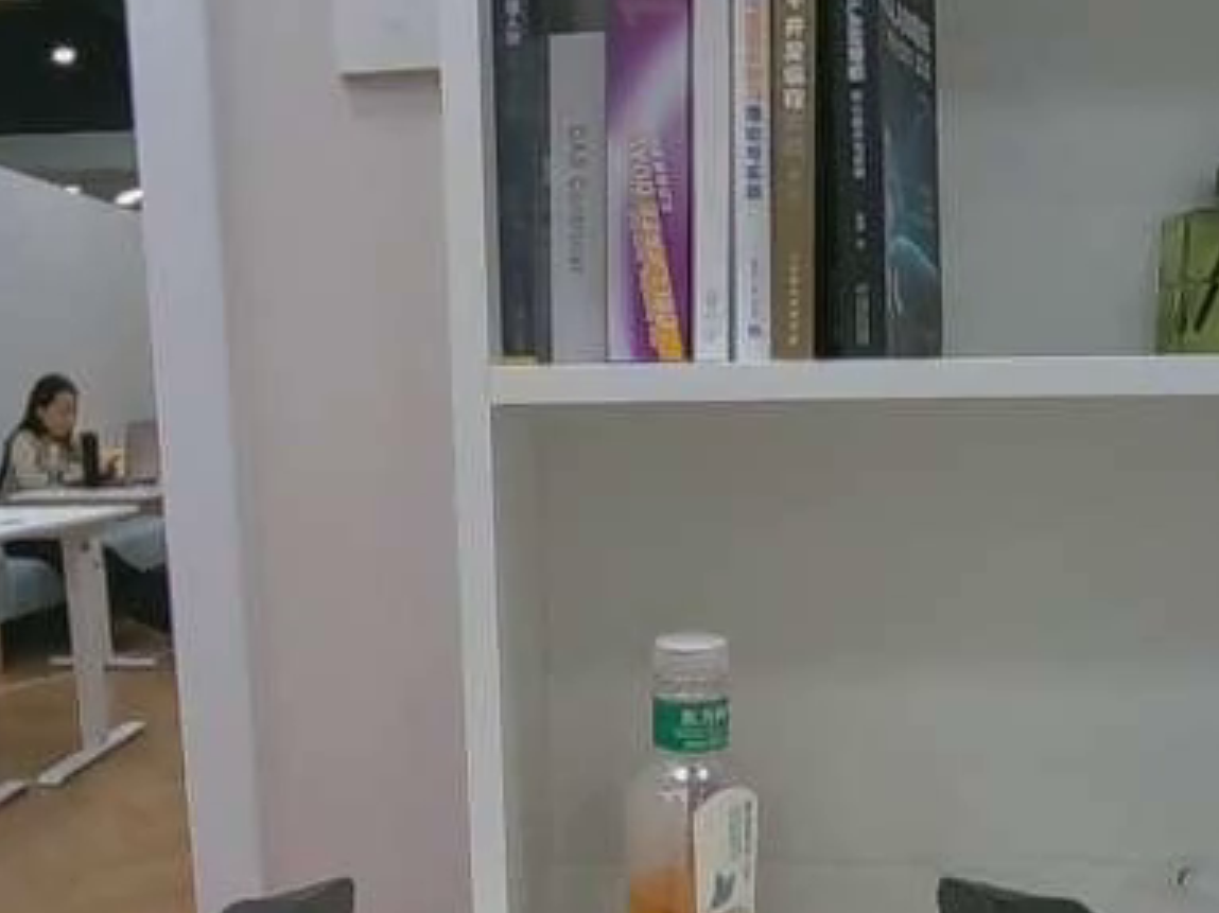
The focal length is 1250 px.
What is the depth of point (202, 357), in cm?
84.4
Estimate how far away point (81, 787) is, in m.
3.483
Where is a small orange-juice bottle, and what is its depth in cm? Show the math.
Location: (692, 866)
Edge pixels: (628, 820), (759, 820)
Span in the image = 759 − 628 = 131 px
Real span ≈ 6.9 cm
Depth = focal length × real span / span in the image = 1250 × 6.9 / 131 = 65.8 cm
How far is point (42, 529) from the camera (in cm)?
319.7
